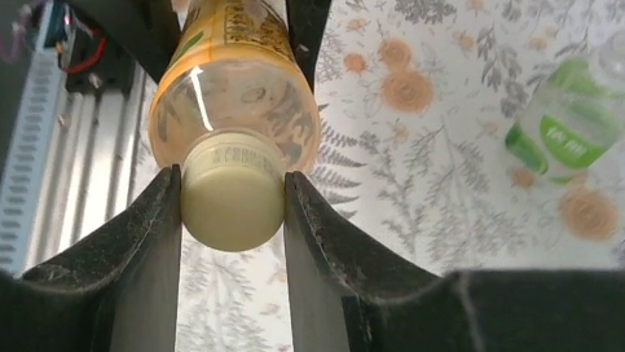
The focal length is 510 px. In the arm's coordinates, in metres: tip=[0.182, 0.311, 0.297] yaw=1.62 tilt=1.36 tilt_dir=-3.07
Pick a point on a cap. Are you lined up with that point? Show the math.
Cap: at (232, 203)
Spot straight below the gripper: (235, 181)
Gap right in the image ≈ 0.004 m
Gap up in the image ≈ -0.017 m
Image right, in the arm's axes = (cos(yaw), sin(yaw)) = (cos(1.62), sin(1.62)) = (-0.049, 0.999)
Image up, in the arm's axes = (-sin(yaw), cos(yaw)) = (-0.999, -0.049)
Move = gap right * image right + gap up * image up = 0.004 * (-0.049, 0.999) + (-0.017) * (-0.999, -0.049) = (0.017, 0.005) m
Target = tip + move = (0.182, 0.311) + (0.017, 0.005) = (0.199, 0.316) m
Distance to move = sqrt(0.017^2 + 0.005^2) = 0.018 m
Lined up (within 0.02 m)? 0.018 < 0.02, so yes
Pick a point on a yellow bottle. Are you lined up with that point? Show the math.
Yellow bottle: at (233, 84)
Spot straight below the gripper: (235, 181)
Gap right in the image ≈ -0.002 m
Gap up in the image ≈ 0.037 m
Image right, in the arm's axes = (cos(yaw), sin(yaw)) = (cos(1.62), sin(1.62)) = (-0.049, 0.999)
Image up, in the arm's axes = (-sin(yaw), cos(yaw)) = (-0.999, -0.049)
Move = gap right * image right + gap up * image up = -0.002 * (-0.049, 0.999) + 0.037 * (-0.999, -0.049) = (-0.037, -0.004) m
Target = tip + move = (0.182, 0.311) + (-0.037, -0.004) = (0.145, 0.307) m
Distance to move = sqrt((-0.037)^2 + (-0.004)^2) = 0.037 m
Lined up (within 0.02 m)? 0.037 >= 0.02, so no
